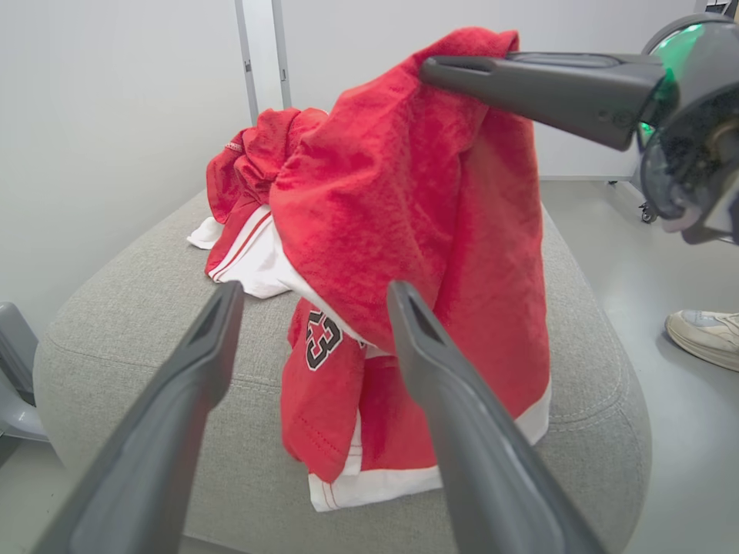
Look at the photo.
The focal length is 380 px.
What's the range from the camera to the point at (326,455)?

around 191 mm

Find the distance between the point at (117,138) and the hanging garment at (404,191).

around 825 mm

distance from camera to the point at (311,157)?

around 164 mm

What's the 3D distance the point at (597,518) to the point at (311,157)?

around 291 mm

